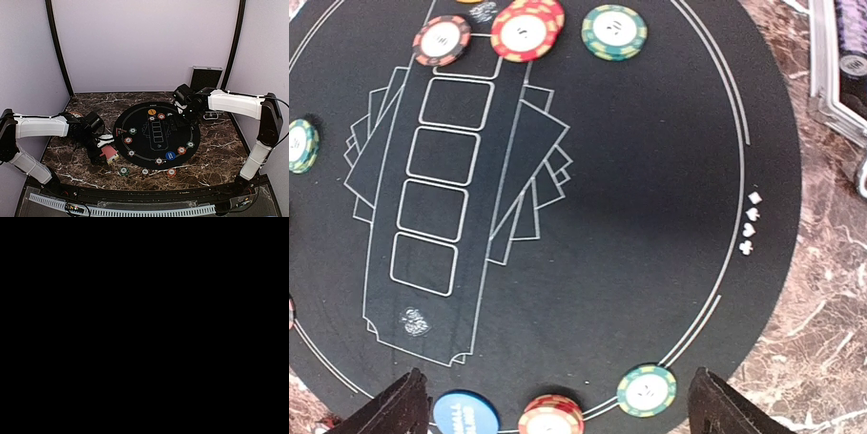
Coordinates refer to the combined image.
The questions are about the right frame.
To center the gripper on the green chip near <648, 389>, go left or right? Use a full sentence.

In this image, the green chip near <648, 389> sits on the gripper's right.

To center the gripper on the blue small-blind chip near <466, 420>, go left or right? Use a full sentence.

In this image, the blue small-blind chip near <466, 420> sits on the gripper's left.

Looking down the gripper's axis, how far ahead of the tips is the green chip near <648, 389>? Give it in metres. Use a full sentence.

Depth-wise, along the approach, the green chip near <648, 389> lies in front of the fingers by 0.066 metres.

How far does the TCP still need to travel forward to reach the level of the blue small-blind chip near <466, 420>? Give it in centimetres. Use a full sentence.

Along where the gripper points, the separation between its tips and the blue small-blind chip near <466, 420> is 5.9 centimetres.

